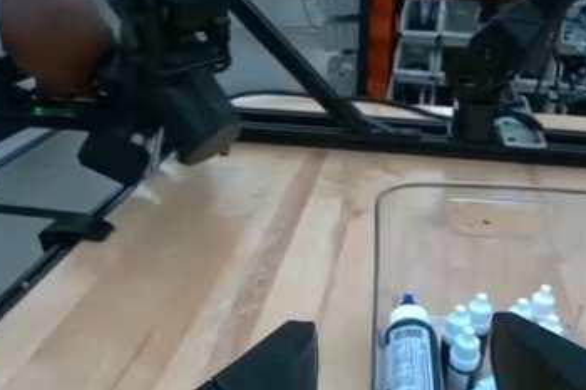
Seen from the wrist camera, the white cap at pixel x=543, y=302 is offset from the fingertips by 11.0 centimeters to the right.
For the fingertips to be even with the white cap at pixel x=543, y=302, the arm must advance 21.4 centimeters.
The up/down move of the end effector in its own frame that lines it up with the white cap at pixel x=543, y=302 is 10.0 centimeters down.
